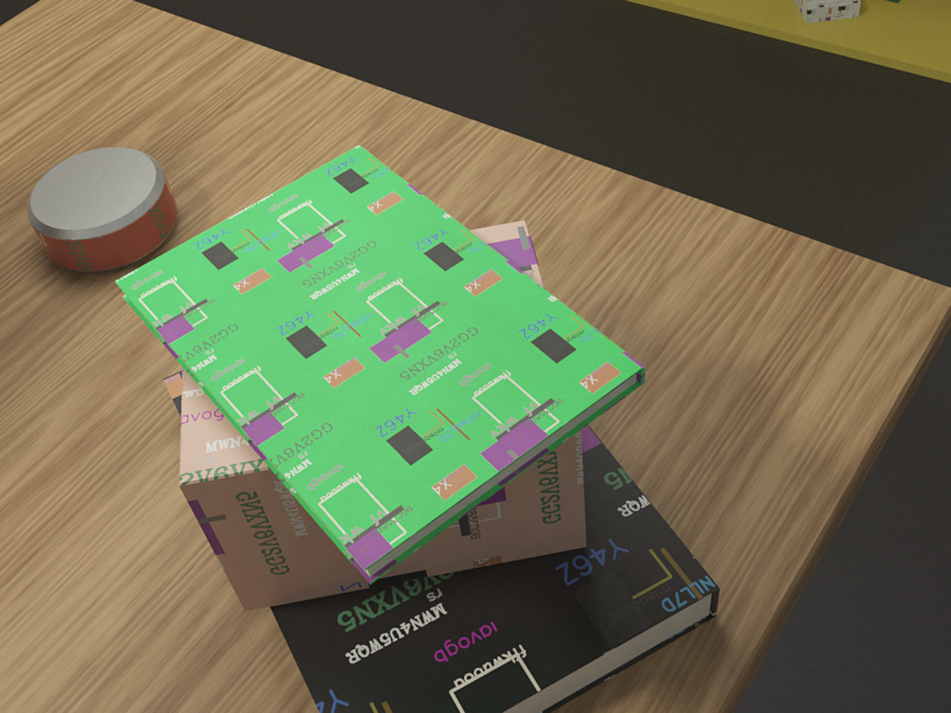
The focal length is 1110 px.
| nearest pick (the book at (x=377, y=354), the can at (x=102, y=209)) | the book |
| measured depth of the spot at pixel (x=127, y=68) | 82 cm |
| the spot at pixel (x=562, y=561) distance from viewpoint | 48 cm |
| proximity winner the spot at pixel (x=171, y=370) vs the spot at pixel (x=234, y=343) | the spot at pixel (x=234, y=343) |
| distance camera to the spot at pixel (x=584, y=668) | 46 cm |
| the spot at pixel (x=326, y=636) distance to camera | 47 cm |
